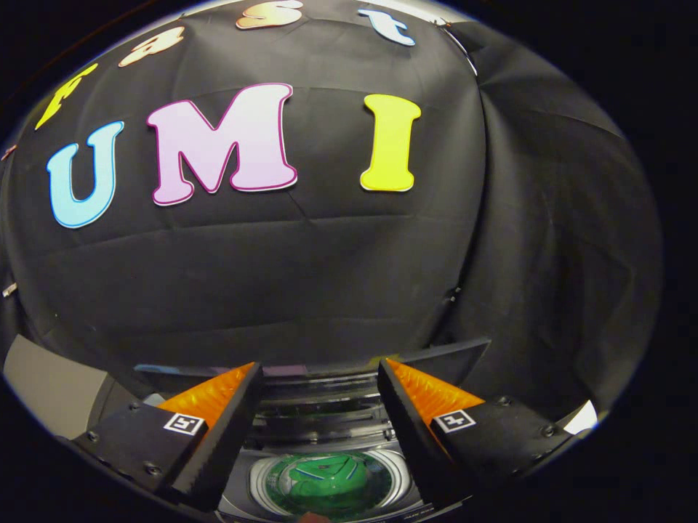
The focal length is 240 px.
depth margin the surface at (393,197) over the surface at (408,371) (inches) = 18.6
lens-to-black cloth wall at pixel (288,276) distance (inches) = 23.8
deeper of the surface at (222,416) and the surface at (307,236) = surface at (307,236)
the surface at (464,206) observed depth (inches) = 26.3
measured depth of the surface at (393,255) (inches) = 26.5
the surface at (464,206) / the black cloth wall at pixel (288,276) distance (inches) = 22.9
